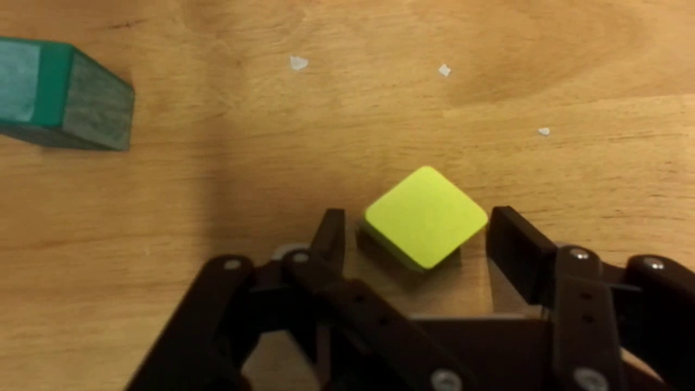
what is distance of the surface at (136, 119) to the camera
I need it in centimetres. 18.7 cm
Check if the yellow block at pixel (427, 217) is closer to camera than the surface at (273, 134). yes
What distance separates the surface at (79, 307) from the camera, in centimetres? 17.7 cm
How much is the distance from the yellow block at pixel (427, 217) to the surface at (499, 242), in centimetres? 3.1 cm
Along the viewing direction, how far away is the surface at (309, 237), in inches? 7.2 in
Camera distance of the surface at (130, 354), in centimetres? 17.5 cm
